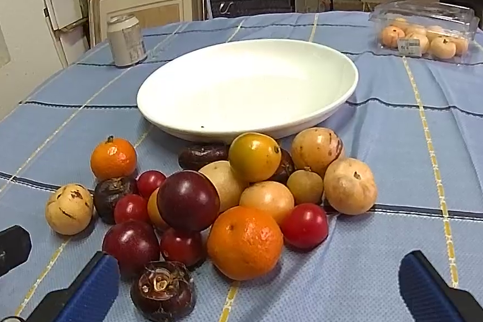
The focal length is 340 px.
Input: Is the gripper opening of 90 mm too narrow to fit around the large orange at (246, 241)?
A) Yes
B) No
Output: B) No
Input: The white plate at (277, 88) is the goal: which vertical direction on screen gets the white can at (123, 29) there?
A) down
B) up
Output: A) down
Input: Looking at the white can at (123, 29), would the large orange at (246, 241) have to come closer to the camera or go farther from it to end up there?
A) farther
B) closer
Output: A) farther
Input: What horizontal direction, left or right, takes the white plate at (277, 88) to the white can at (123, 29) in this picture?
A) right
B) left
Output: B) left
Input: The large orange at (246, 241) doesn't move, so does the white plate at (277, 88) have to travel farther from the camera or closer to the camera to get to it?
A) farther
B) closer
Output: B) closer
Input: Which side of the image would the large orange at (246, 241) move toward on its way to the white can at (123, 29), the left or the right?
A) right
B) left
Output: B) left
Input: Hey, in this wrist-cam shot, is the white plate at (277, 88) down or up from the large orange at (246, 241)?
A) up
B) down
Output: A) up
